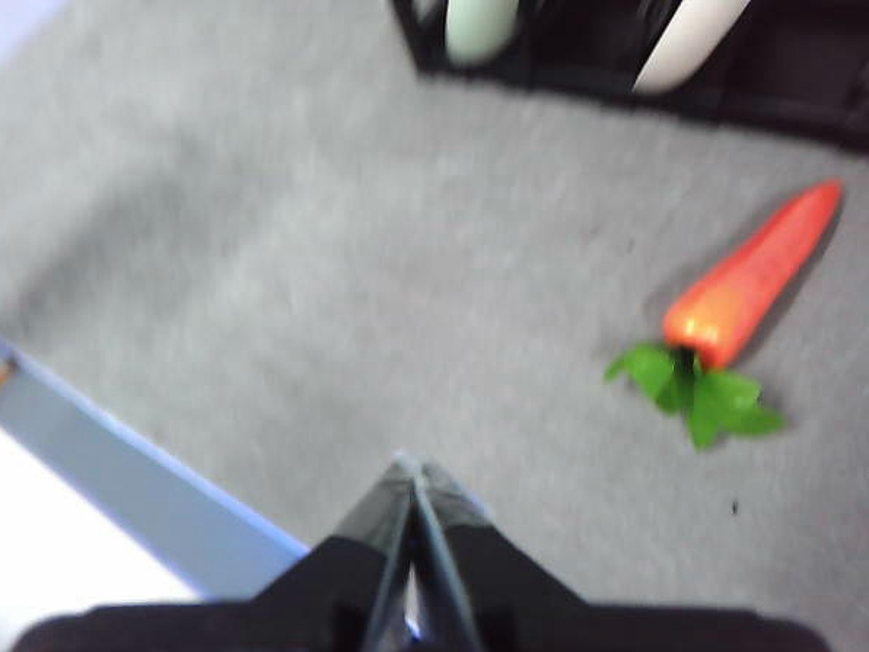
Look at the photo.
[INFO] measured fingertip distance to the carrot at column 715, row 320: 254 mm
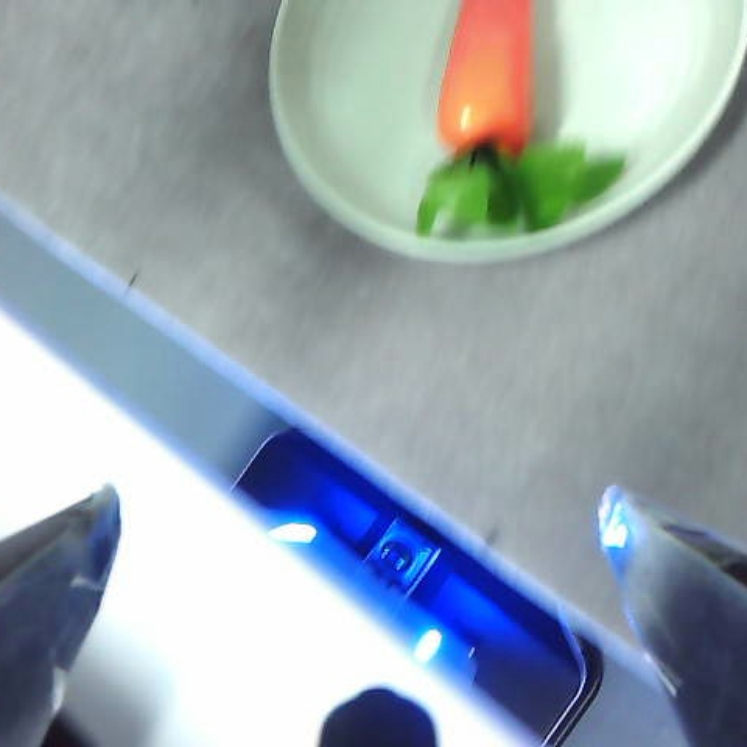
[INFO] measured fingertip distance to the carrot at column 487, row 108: 197 mm
